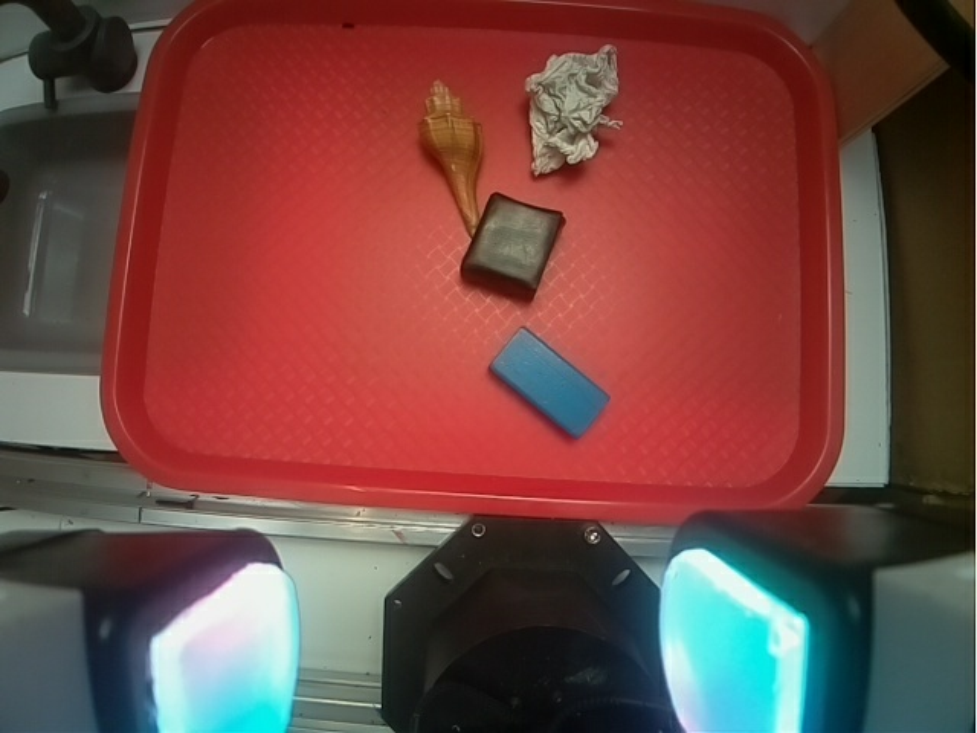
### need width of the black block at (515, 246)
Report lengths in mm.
39 mm

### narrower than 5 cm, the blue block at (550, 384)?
Yes

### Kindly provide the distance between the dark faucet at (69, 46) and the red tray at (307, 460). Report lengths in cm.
28.9 cm

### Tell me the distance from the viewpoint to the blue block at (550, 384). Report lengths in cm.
26.7 cm

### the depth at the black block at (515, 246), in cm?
26.3 cm

